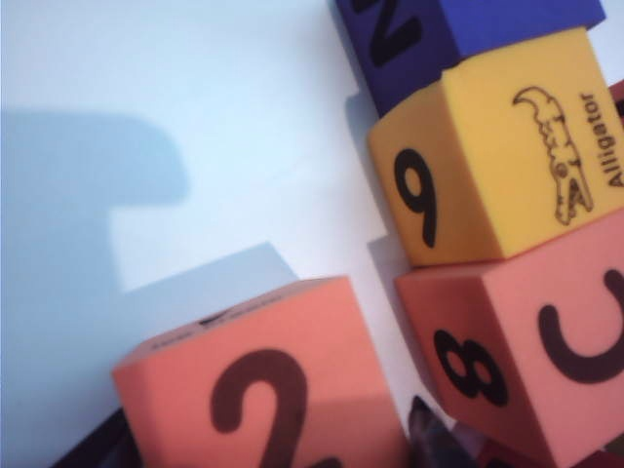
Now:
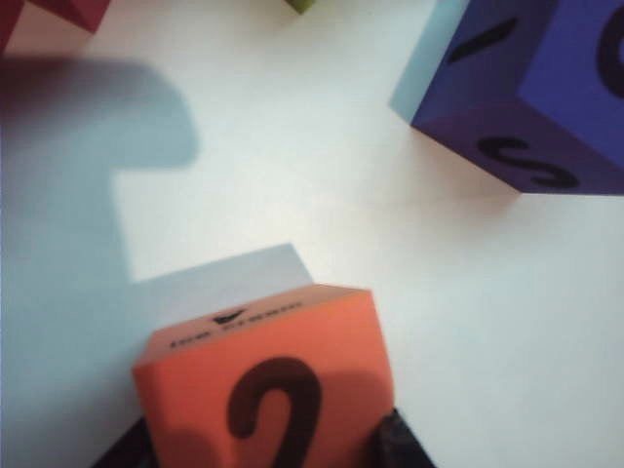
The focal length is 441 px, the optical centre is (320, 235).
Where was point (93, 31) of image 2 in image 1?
out of view
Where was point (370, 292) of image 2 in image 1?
moved
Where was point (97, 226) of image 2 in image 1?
out of view
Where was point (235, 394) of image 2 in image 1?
moved
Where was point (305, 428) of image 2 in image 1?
moved
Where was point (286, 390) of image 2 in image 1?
moved
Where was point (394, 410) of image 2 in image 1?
on the gripper
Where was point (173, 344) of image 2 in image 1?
on the gripper
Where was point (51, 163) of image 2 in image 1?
out of view
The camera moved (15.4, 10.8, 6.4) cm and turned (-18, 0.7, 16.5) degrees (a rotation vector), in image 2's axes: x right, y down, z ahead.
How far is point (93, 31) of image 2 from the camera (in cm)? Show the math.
In image 1: out of view, so can't triangulate
Depth by eye ≈ 11.4 cm
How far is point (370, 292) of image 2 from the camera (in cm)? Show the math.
In image 1: it moved, so can't triangulate
Depth by eye ≈ 9.4 cm
